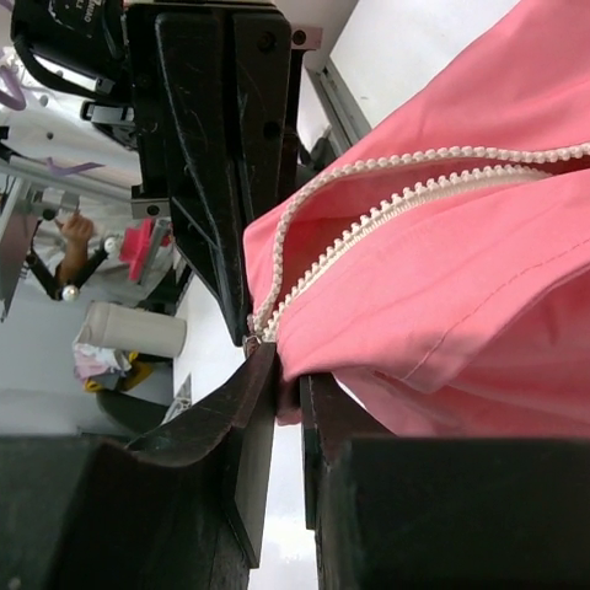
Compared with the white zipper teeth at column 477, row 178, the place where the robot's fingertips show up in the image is lower.
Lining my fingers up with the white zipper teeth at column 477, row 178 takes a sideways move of 0.056 meters right.
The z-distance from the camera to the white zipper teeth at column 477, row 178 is 0.142 meters.
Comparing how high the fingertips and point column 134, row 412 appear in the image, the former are higher.
